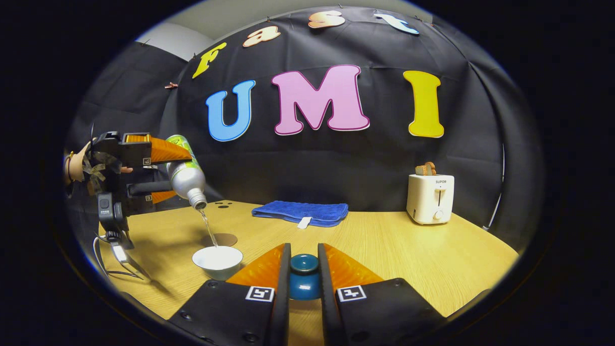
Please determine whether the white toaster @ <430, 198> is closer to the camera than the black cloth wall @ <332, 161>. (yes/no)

yes

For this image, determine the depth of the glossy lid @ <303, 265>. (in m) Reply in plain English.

The glossy lid @ <303, 265> sits 0.103 metres from the camera.

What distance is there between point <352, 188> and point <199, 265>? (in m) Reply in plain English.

The distance of point <352, 188> from point <199, 265> is about 0.575 metres.

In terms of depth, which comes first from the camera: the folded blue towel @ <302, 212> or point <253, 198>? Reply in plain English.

Between point <253, 198> and the folded blue towel @ <302, 212>, the nearer to the camera turns out to be the folded blue towel @ <302, 212>.

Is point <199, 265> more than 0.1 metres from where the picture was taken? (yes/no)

yes

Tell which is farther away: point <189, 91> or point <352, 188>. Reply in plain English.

Between point <189, 91> and point <352, 188>, the more distant from the lens is point <189, 91>.

